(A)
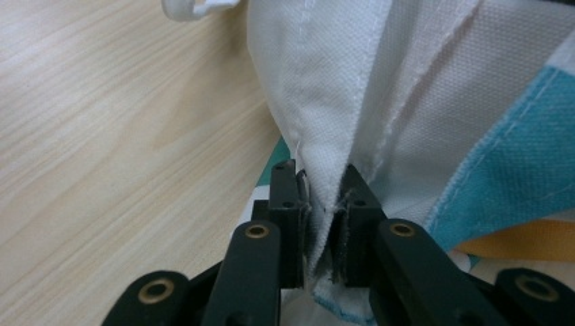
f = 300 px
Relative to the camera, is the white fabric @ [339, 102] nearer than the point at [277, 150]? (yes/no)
yes

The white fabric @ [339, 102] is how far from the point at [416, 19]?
1.2 inches

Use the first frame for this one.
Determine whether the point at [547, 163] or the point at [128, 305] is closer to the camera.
the point at [128, 305]

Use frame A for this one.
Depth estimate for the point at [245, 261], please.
2.4 inches

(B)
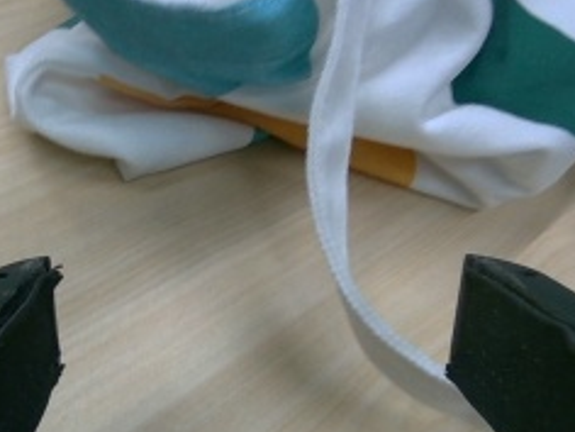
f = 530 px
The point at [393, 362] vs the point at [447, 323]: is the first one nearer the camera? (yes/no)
yes

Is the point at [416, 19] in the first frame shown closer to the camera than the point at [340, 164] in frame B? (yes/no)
yes

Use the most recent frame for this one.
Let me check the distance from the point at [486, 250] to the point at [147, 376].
5.2 inches

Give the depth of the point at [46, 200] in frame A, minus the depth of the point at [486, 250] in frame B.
-2.6 inches

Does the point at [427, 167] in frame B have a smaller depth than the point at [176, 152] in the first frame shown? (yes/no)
no

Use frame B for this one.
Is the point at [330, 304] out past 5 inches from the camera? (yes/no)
yes

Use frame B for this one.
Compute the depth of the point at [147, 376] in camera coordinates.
5.4 inches

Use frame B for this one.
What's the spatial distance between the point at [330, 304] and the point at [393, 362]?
1.3 inches

